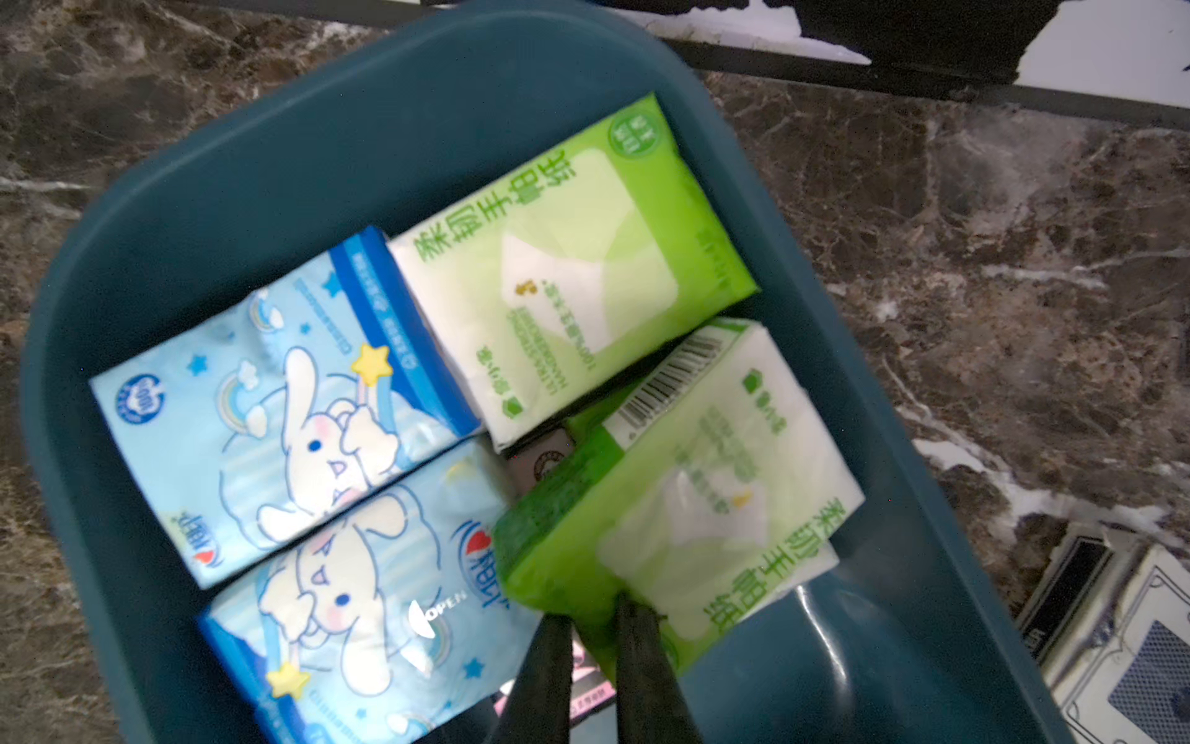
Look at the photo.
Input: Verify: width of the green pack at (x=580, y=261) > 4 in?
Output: no
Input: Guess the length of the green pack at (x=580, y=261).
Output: 2.7 in
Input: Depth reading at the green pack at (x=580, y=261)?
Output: 3.7 in
